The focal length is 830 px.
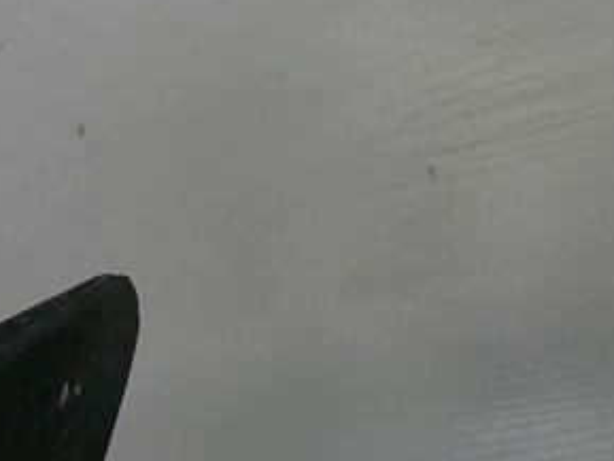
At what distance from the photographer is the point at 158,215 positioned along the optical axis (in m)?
0.293

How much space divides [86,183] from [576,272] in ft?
0.571

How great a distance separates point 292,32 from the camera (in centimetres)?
26.9

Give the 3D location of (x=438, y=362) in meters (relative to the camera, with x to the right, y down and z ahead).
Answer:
(0.040, 0.040, 0.251)

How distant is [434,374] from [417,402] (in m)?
0.010

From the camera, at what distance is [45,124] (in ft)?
1.027

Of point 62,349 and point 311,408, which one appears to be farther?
point 311,408

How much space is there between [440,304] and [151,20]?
0.458 ft

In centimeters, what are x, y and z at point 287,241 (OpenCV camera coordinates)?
(-0.6, 0.3, 27.2)

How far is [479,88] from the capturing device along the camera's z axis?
24.3 cm

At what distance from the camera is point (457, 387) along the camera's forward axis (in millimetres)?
249

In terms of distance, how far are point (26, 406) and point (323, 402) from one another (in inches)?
6.41

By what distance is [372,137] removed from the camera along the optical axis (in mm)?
258

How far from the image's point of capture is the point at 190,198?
0.288 meters

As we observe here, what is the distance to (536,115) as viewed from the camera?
0.236 m

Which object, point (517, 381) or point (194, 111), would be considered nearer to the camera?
point (517, 381)

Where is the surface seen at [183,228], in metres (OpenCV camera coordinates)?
(-0.041, -0.001, 0.289)

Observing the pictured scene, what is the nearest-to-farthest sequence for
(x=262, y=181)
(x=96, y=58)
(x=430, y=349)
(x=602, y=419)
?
(x=602, y=419), (x=430, y=349), (x=262, y=181), (x=96, y=58)

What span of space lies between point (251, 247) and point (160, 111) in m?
0.058

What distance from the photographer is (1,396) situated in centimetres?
10.8

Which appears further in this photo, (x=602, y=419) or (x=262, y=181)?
(x=262, y=181)

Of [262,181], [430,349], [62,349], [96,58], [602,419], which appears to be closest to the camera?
[62,349]

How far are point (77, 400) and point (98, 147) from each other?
185 mm
